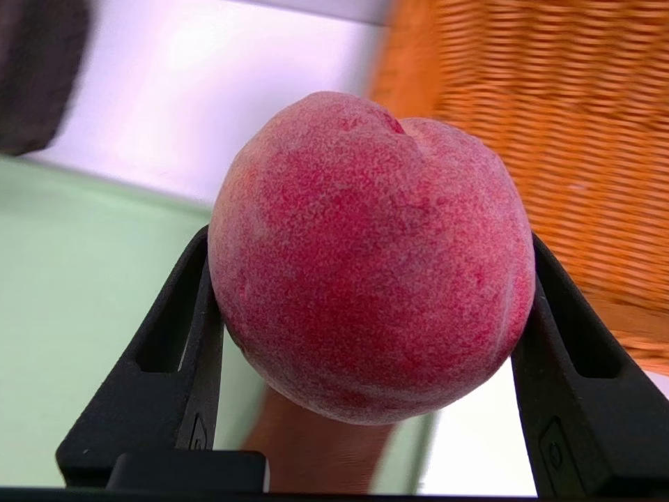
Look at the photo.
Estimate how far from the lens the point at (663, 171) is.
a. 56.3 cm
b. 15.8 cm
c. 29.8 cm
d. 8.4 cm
c. 29.8 cm
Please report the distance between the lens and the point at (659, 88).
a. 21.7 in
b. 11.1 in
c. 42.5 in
b. 11.1 in
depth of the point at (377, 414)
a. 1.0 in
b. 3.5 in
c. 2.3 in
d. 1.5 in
b. 3.5 in
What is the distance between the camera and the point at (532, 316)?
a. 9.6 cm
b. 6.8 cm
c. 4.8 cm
a. 9.6 cm
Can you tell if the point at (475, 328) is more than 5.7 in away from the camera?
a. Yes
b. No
b. No
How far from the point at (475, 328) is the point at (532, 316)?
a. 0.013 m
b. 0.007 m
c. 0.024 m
c. 0.024 m
